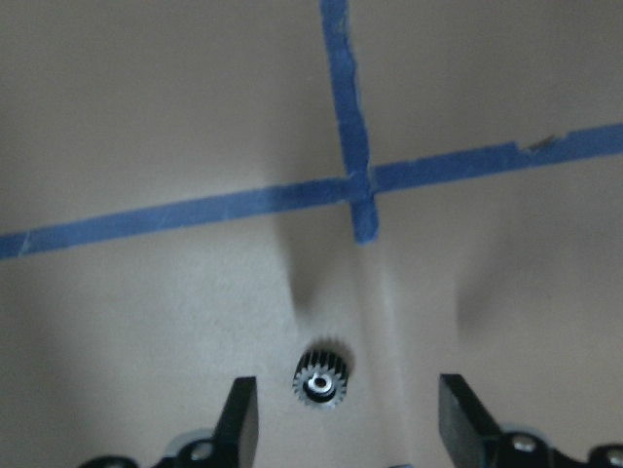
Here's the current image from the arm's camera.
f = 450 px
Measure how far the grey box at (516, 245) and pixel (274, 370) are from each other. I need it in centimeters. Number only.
not visible
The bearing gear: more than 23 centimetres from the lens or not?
no
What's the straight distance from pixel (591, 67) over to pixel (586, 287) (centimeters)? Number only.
7.8
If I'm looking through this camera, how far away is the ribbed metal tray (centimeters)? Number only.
not in view
